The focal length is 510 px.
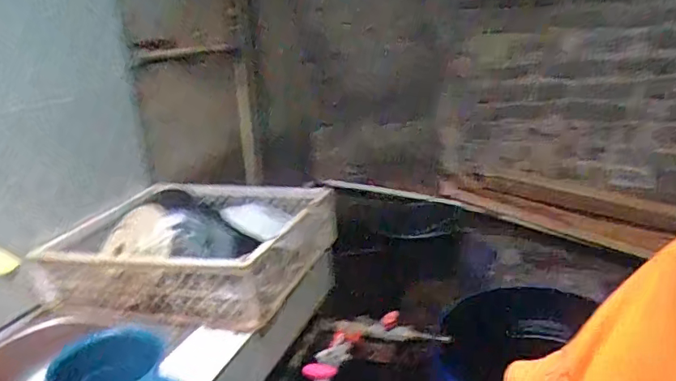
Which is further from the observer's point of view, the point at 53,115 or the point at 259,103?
the point at 259,103

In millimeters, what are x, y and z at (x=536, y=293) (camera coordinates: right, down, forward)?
(451, 232, 1146)

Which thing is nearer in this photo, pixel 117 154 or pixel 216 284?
pixel 216 284

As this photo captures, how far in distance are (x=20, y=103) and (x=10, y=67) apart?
0.269ft

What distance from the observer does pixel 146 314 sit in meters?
0.96

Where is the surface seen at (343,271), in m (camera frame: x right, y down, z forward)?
(0.012, 0.188, 1.170)

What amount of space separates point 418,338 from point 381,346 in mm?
81

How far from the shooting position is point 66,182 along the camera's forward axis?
4.042ft

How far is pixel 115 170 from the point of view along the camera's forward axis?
1.26 m

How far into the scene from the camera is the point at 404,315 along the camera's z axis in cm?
107.5

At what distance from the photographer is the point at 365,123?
5.855 feet

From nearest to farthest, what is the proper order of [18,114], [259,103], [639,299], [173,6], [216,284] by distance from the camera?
[639,299]
[216,284]
[18,114]
[173,6]
[259,103]

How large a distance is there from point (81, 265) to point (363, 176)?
145.4cm

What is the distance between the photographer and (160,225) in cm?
99.6

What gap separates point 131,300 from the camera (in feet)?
3.15

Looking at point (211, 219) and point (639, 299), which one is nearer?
point (639, 299)

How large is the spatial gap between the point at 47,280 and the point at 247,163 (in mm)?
1084

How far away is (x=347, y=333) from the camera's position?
3.565 feet

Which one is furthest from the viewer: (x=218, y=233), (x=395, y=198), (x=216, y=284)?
(x=395, y=198)

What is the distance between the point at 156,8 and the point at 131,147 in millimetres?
367

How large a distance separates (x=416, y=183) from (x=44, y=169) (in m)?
1.55

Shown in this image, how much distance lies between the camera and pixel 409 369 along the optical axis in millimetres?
1080

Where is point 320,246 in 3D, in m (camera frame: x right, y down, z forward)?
(-0.039, 0.126, 1.128)
